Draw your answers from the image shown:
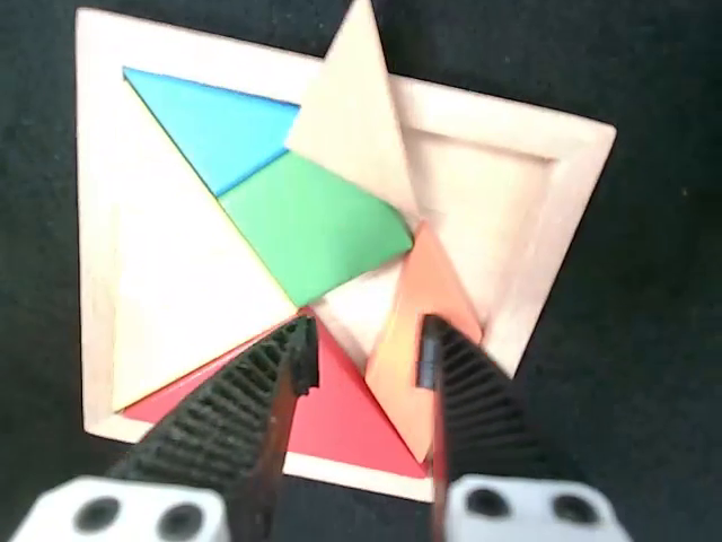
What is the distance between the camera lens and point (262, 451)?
0.088 metres

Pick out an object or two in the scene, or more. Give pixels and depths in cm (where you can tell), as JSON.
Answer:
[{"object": "square wooden tray", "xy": [100, 225], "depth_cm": 14.0}, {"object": "blue triangle", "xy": [213, 119], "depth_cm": 12.4}, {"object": "pale triangle", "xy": [354, 107]}, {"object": "red triangle", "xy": [339, 413], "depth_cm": 15.8}, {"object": "orange triangle", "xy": [413, 328]}]

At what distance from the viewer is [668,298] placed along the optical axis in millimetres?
139

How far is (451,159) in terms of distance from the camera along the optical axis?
0.128m

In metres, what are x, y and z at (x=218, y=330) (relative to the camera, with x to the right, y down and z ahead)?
(-0.040, 0.020, 0.152)

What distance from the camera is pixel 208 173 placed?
0.129 m

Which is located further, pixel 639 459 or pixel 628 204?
pixel 639 459

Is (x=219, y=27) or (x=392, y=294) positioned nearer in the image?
(x=219, y=27)

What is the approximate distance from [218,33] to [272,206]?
43mm

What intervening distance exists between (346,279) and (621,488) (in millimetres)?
117

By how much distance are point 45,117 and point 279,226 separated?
6.5cm

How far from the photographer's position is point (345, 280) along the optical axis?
0.453 ft

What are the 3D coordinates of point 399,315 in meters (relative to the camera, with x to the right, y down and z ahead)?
(0.013, 0.015, 0.143)

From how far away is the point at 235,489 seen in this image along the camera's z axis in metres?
0.079

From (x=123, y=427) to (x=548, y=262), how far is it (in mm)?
141

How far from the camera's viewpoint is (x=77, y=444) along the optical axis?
0.576 ft

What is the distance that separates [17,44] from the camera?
0.406 feet
